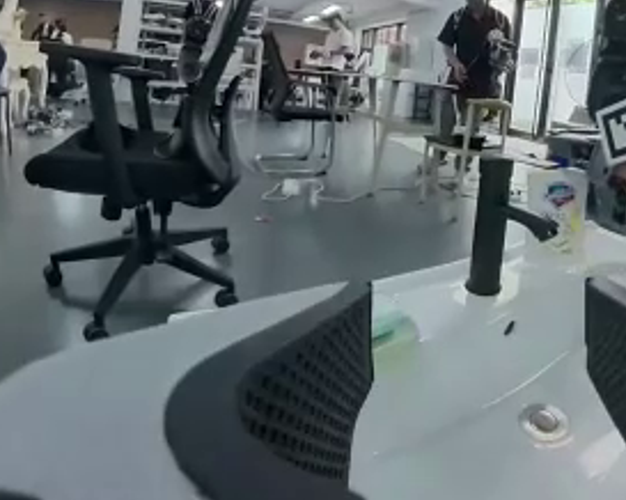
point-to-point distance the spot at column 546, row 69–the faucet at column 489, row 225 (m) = 5.09
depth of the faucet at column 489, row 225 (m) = 0.39
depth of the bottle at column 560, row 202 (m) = 0.39
